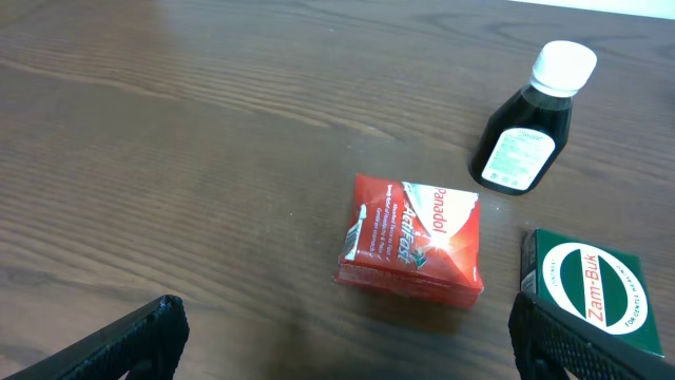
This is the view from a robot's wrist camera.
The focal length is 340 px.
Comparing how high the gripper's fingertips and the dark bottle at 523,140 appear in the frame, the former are lower.
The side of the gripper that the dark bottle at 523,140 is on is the right.
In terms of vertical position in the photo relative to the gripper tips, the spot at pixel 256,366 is further down.
